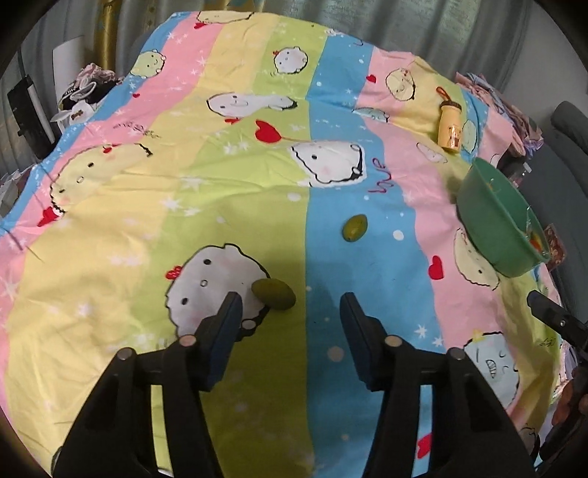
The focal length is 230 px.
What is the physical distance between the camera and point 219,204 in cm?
18.6

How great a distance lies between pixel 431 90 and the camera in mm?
431

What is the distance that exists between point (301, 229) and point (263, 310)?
0.079 m

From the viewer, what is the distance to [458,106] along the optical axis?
403mm

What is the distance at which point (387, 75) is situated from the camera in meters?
0.409

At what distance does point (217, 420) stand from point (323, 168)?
0.825ft

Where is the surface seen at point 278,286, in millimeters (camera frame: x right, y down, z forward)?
(-11, 29, 141)

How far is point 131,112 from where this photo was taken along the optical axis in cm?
26.5

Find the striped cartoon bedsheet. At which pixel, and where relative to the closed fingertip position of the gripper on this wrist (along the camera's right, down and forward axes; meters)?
[146,205], offset (-0.132, -0.066, 0.037)

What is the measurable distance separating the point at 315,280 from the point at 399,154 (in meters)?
0.296

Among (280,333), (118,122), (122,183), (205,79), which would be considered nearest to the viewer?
(280,333)

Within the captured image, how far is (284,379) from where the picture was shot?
115mm

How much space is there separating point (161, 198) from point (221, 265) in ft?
0.301

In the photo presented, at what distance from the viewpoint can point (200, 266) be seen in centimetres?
14.4

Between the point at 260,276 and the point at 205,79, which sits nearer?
the point at 260,276

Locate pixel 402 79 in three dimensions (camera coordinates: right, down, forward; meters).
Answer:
(0.267, -0.398, 0.407)

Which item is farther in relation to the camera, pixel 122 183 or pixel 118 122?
pixel 118 122

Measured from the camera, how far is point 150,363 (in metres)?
0.064
